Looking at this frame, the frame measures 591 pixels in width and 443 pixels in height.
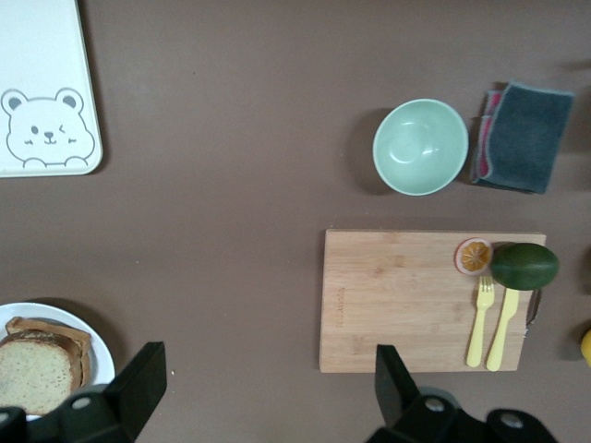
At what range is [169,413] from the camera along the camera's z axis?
598 millimetres

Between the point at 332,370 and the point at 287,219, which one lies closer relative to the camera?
the point at 287,219

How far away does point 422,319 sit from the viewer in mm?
553

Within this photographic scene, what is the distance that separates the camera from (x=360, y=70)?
1.548 ft

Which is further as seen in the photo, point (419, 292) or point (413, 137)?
point (419, 292)

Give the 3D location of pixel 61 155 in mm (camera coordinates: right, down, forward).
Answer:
(-321, -92, 481)

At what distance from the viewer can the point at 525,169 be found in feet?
1.602

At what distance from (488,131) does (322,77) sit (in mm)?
235

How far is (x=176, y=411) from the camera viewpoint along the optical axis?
597 mm

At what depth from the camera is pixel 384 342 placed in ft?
1.841

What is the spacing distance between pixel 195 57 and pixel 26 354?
467 mm

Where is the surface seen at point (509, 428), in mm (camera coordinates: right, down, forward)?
(55, 54, 92)

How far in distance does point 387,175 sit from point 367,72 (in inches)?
5.50

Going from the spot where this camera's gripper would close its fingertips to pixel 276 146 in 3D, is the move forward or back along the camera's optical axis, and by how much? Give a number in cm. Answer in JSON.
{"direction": "forward", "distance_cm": 32.9}

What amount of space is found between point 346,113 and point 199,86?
20.0 cm

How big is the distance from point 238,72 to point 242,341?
15.70 inches

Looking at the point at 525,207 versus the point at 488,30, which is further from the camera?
the point at 525,207

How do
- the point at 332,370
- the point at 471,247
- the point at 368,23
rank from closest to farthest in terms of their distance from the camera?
the point at 368,23 → the point at 471,247 → the point at 332,370

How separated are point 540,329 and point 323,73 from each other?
1.747 feet

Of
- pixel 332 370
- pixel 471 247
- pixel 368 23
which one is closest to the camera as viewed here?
pixel 368 23

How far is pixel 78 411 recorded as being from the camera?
0.101 meters

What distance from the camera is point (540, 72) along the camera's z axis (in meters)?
0.480

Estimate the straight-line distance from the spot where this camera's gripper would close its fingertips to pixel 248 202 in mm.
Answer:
364

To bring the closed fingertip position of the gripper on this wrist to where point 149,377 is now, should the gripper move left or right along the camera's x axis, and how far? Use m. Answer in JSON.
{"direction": "left", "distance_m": 0.045}

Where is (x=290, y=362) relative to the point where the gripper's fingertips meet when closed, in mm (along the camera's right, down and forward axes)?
(-1, 167, 417)

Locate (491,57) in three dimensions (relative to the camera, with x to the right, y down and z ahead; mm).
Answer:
(260, -222, 474)

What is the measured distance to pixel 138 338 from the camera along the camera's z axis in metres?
0.561
